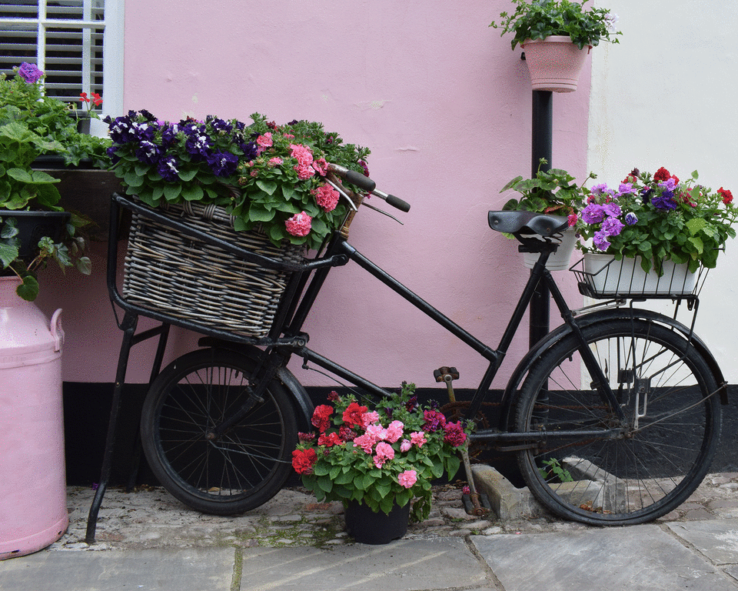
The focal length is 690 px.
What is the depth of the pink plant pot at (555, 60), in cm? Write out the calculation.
Edges: (521, 47), (589, 47)
Actual size ≈ 30.5 cm
Size in pixels = 589 - 521 = 68 px
Depth = focal length · actual size / size in pixels = 690 · 30.5 / 68 = 309.5 cm
